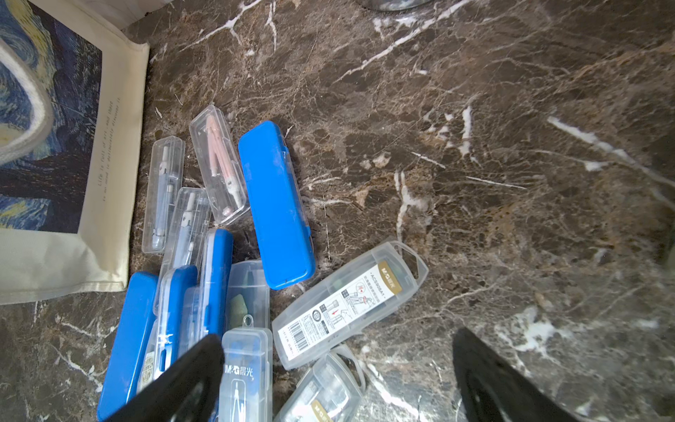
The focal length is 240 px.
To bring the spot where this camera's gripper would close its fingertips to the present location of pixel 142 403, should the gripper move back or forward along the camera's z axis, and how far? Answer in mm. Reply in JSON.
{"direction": "back", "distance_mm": 33}

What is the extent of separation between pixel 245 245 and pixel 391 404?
187 mm

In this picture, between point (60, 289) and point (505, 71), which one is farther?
point (60, 289)

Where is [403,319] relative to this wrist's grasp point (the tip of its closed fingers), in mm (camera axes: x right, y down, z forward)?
(52, 30, 91)

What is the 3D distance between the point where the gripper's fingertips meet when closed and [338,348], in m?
0.115

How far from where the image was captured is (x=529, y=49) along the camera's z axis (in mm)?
184

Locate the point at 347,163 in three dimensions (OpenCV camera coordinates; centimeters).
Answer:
(1.1, -4.1, 22.5)

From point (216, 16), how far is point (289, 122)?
22.1 centimetres

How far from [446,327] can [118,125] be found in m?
0.447

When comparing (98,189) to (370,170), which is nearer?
(370,170)

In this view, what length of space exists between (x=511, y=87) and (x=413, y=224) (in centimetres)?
12.5

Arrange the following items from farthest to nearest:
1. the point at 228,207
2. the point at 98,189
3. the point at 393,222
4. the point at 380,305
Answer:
the point at 98,189, the point at 228,207, the point at 393,222, the point at 380,305

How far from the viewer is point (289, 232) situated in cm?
21.5

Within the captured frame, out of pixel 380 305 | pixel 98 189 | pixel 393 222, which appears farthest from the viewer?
pixel 98 189

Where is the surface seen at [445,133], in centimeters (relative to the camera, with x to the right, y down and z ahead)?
(9.1, -5.9, 19.7)

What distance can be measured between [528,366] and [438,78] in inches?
8.37

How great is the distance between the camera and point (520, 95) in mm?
181

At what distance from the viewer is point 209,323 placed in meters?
0.200

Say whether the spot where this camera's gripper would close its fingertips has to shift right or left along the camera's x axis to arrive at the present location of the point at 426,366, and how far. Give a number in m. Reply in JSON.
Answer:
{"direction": "right", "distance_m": 0.067}

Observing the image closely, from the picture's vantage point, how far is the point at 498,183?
6.97 inches

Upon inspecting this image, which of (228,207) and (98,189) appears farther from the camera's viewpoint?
(98,189)

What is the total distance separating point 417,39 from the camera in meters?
0.219

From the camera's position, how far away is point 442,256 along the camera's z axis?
0.601ft

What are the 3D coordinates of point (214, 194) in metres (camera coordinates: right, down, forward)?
(-0.137, -0.016, 0.266)

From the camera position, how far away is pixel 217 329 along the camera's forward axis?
0.663ft

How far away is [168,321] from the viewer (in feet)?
0.673

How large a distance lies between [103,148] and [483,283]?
43.8 cm
